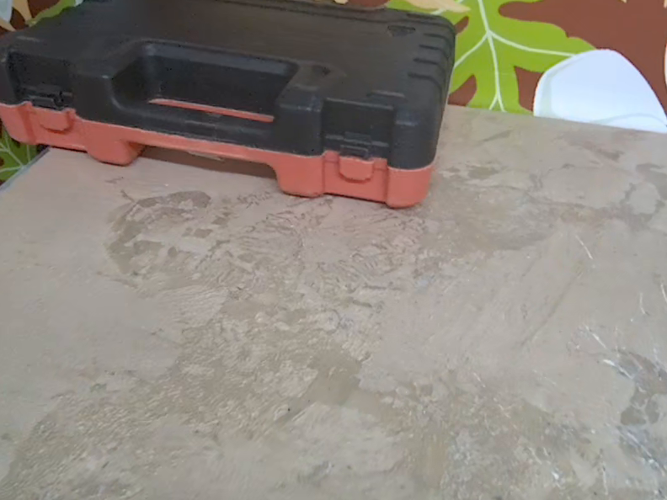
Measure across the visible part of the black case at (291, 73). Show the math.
Actual span ≈ 26.8 cm
Opposite edges: (12, 32), (446, 96)
Span in pixels = √((446 − 12)² + (96 − 32)²) = 439 px
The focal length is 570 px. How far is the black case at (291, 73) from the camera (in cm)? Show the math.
Depth = focal length × actual span / span in pixels = 570 × 26.8 / 439 = 34.8 cm
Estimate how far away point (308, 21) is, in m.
0.396
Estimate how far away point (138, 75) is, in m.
0.337
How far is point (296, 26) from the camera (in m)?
0.390
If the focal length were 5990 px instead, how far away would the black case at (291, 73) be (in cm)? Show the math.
Depth = focal length × actual span / span in pixels = 5990 × 26.8 / 439 = 365.7 cm
